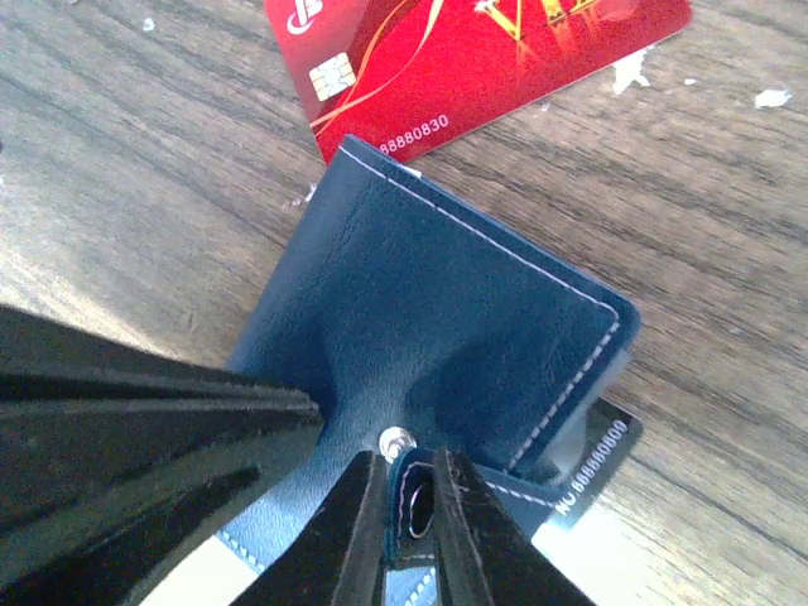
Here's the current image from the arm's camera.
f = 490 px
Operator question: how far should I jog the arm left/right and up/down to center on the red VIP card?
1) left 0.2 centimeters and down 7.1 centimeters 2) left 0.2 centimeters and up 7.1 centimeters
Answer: 2
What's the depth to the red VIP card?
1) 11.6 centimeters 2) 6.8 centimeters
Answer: 1
